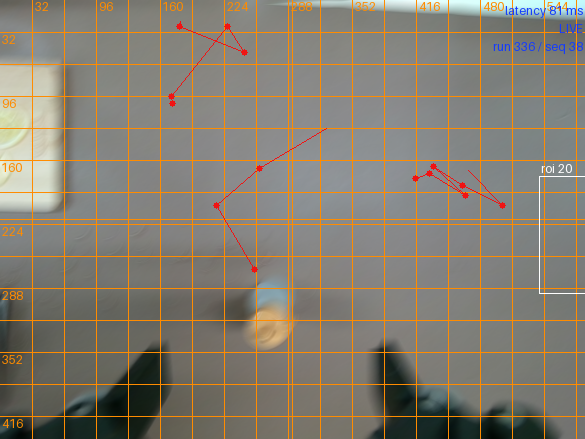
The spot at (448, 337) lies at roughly 0.644 meters from the camera.
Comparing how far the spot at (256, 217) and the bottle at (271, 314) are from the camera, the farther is the spot at (256, 217).
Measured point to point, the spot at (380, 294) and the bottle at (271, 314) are 0.256 meters apart.
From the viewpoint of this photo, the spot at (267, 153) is 0.620 meters away.
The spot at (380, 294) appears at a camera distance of 0.637 meters.
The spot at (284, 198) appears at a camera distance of 0.624 meters.
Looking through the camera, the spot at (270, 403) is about 0.632 meters away.
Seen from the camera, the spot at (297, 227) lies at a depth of 0.626 meters.
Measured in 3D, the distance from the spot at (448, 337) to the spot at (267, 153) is 0.469 meters.
